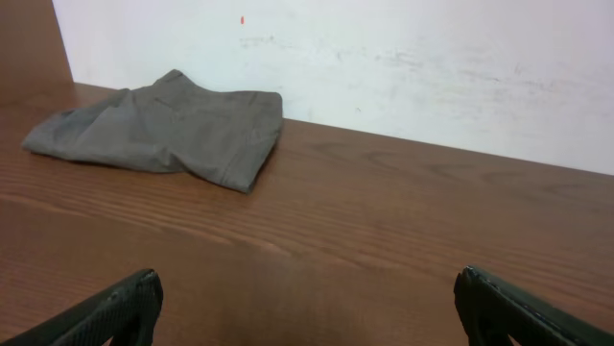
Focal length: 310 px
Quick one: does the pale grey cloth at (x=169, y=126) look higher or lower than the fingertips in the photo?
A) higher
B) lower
A) higher
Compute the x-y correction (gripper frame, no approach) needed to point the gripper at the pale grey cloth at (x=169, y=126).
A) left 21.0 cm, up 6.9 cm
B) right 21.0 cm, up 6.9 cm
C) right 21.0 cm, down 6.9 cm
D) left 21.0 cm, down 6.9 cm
D) left 21.0 cm, down 6.9 cm
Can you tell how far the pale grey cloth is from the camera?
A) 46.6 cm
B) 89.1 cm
A) 46.6 cm
